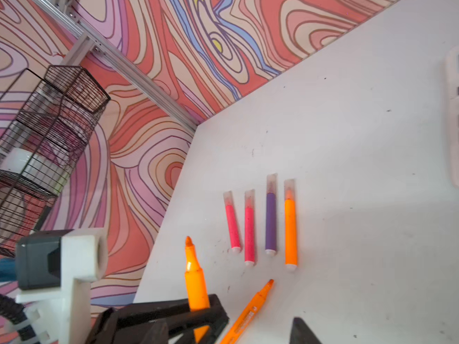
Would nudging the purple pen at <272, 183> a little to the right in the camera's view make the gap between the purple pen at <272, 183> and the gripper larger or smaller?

larger

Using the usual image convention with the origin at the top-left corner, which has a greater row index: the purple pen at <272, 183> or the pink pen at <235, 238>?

the pink pen

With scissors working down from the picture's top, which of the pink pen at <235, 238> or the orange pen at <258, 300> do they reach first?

the pink pen

